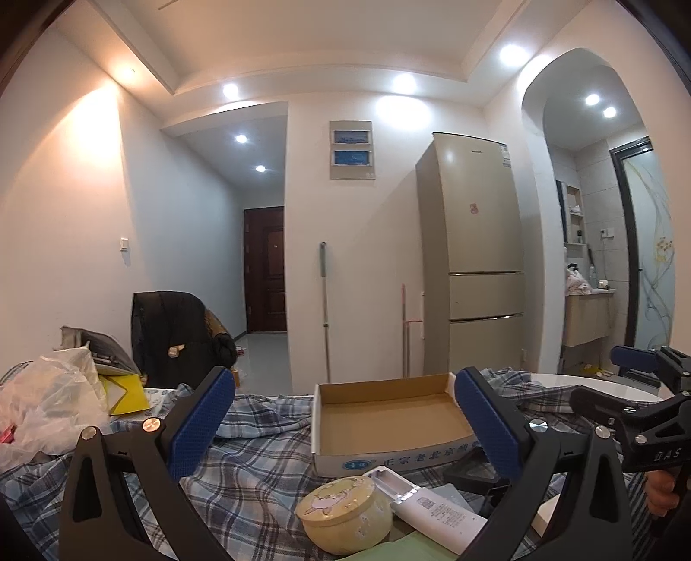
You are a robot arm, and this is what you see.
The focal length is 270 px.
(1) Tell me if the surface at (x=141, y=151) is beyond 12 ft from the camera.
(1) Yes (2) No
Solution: (2)
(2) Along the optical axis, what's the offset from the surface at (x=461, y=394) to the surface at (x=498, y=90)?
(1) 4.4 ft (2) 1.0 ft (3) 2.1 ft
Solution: (1)
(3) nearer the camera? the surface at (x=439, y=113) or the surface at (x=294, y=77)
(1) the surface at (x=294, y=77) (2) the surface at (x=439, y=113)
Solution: (1)
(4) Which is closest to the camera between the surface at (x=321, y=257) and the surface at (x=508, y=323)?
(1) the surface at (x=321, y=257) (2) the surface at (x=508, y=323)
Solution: (2)
